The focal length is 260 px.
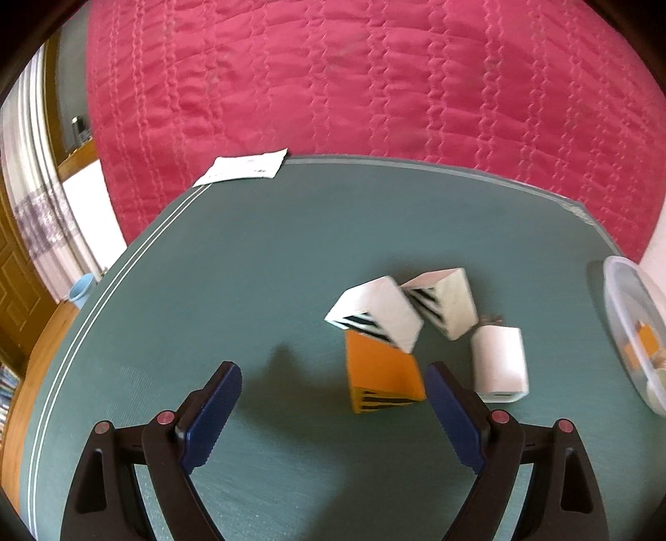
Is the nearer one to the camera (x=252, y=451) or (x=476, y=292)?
(x=252, y=451)

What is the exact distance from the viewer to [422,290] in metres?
0.157

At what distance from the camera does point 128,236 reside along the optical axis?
22.31 inches

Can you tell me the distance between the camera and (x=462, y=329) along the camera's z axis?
0.154 meters

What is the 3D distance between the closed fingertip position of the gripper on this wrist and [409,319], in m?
0.055

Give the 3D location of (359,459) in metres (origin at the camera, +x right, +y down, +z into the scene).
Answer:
(0.012, 0.083, 0.108)

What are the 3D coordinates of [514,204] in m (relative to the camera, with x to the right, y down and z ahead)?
(0.267, -0.132, 0.297)

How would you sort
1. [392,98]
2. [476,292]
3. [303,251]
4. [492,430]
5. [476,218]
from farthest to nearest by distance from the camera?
[392,98]
[476,218]
[303,251]
[476,292]
[492,430]

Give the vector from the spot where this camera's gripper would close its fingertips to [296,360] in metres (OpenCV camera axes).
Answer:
(-0.022, 0.005, 0.018)

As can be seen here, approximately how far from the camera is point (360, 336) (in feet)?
0.377

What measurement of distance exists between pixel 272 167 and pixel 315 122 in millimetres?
115

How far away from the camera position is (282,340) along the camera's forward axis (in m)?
0.158

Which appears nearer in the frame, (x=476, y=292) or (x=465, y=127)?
(x=476, y=292)

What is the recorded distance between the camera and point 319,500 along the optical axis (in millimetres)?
93

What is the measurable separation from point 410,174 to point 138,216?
0.664 metres

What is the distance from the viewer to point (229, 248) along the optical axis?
22.7 cm

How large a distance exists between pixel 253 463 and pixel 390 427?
0.074m

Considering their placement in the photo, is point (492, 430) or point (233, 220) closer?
point (492, 430)

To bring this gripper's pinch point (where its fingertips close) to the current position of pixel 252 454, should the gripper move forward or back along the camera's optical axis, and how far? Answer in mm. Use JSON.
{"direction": "back", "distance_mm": 22}

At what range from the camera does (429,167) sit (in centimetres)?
37.0

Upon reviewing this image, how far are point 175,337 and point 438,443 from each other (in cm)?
18.3

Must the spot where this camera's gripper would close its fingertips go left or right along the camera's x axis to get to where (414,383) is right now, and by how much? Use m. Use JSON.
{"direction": "right", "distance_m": 0.042}

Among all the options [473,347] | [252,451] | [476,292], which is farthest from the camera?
[476,292]

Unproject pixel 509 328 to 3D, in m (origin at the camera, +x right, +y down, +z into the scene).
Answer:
(0.106, 0.022, 0.129)

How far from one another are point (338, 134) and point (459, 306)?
0.370m

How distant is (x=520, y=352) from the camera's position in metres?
0.119

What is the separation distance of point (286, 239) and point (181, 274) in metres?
0.104
